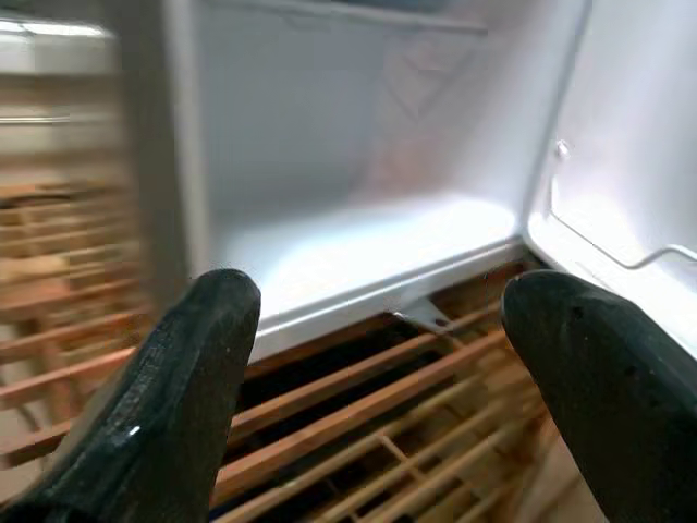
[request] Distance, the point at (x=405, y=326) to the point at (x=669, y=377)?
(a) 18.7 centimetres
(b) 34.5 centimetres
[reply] b
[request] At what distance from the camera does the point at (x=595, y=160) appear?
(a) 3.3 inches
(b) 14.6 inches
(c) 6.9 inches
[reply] b
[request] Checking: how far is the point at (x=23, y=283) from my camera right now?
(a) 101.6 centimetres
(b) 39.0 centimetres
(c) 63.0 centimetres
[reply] b
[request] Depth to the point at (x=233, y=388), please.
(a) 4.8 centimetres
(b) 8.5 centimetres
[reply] b
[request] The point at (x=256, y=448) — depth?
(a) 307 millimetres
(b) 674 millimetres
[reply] a
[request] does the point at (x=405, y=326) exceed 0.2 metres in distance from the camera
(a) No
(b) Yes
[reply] b
